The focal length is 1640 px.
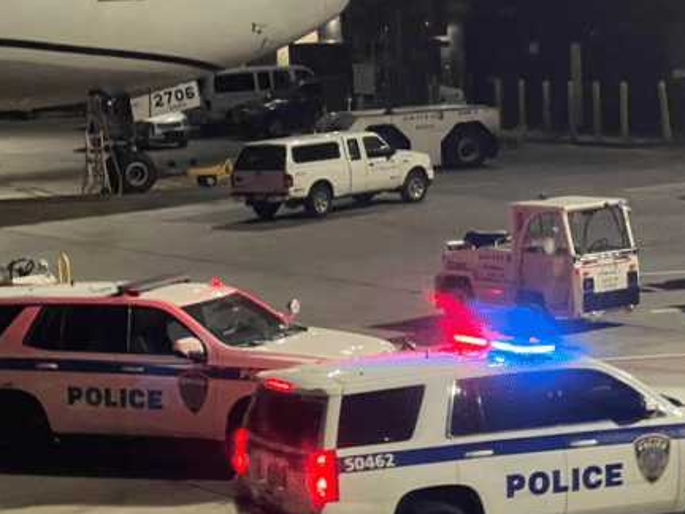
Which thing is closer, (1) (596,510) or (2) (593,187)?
(1) (596,510)

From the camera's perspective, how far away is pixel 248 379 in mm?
15677

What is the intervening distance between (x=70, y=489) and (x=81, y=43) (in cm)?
2111

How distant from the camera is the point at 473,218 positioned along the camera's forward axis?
35.2 metres

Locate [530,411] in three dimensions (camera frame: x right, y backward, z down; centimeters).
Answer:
(142, -1242, 117)

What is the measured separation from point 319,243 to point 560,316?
10251mm

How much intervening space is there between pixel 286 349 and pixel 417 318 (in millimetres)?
8474

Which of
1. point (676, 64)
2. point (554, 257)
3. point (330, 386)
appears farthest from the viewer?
point (676, 64)

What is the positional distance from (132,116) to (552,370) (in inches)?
1087

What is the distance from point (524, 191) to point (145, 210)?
29.9 feet

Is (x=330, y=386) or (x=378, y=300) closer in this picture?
(x=330, y=386)

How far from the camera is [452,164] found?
4594cm

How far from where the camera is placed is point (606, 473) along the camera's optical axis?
40.8 ft

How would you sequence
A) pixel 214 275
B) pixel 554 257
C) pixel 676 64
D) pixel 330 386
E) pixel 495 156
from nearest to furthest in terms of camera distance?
pixel 330 386
pixel 554 257
pixel 214 275
pixel 495 156
pixel 676 64

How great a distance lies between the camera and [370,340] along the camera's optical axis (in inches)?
652

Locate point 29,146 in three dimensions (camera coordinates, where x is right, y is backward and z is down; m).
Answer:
(-11.04, -58.13, -3.88)

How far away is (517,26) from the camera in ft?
202

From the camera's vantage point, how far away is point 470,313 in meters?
23.2

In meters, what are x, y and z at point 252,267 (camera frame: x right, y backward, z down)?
(-1.61, -29.64, 0.19)

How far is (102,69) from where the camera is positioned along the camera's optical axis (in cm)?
3637

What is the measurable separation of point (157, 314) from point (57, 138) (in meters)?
46.2

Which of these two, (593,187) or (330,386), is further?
(593,187)

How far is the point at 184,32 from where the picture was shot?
36.6 metres
